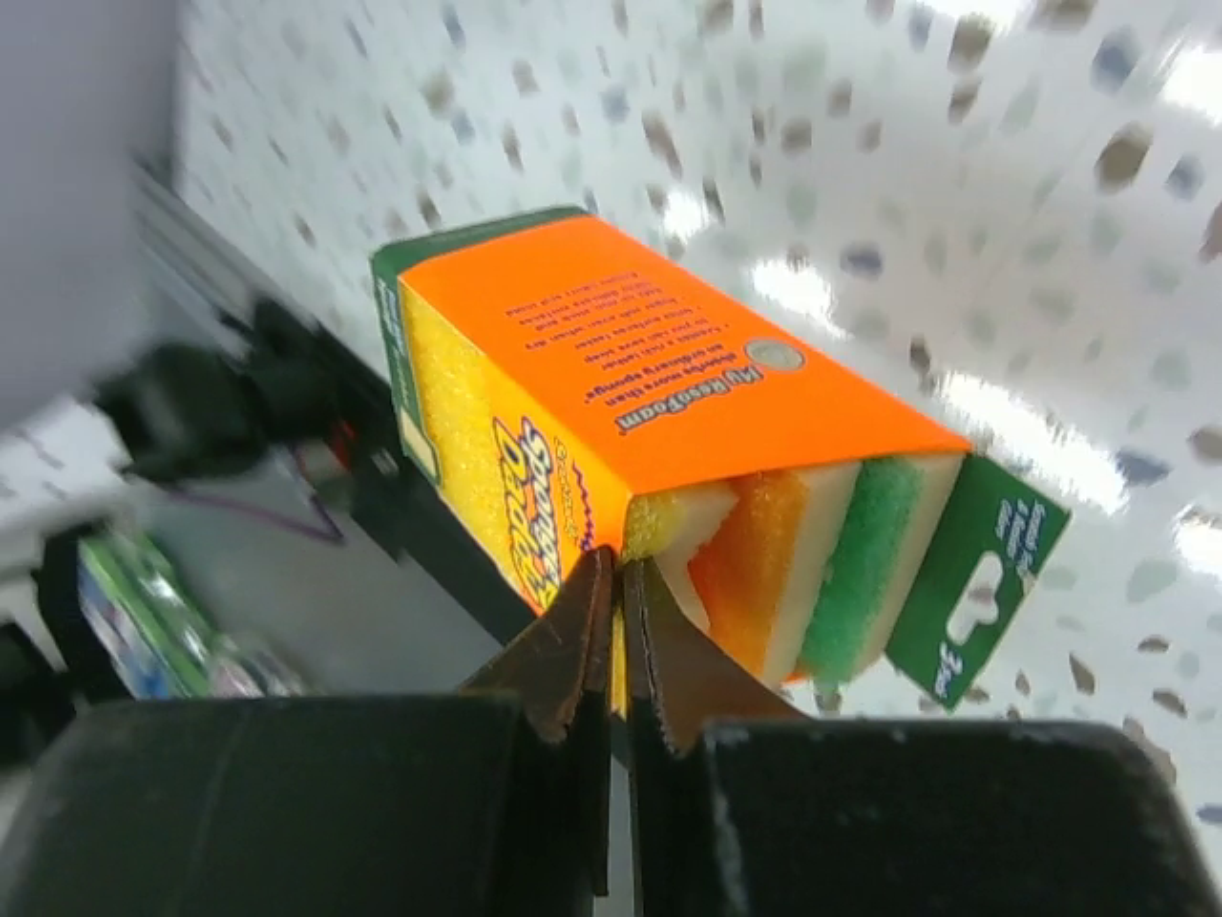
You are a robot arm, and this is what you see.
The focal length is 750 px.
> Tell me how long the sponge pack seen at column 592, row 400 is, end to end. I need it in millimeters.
Around 147 mm long.
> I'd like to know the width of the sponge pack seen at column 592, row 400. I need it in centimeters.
Probably around 9 cm.
